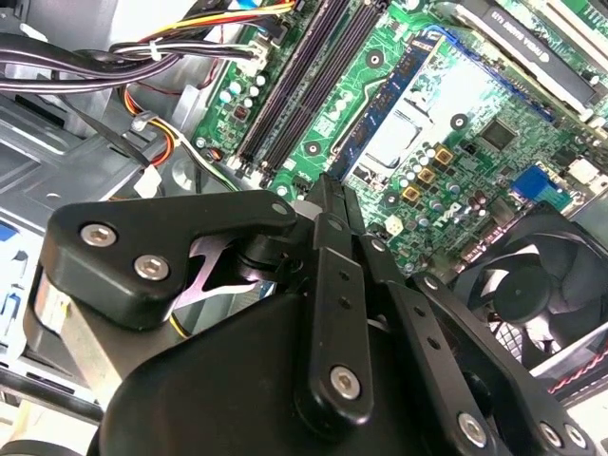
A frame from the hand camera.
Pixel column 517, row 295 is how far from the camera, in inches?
The depth is 8.6 in.
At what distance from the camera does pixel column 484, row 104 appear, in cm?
Maybe 25.9 cm.
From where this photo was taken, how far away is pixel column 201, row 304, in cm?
Roughly 32.6 cm from the viewpoint.
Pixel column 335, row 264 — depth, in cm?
Close to 9.8 cm.
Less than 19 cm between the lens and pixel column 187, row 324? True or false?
false
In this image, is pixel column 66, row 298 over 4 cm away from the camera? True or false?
true
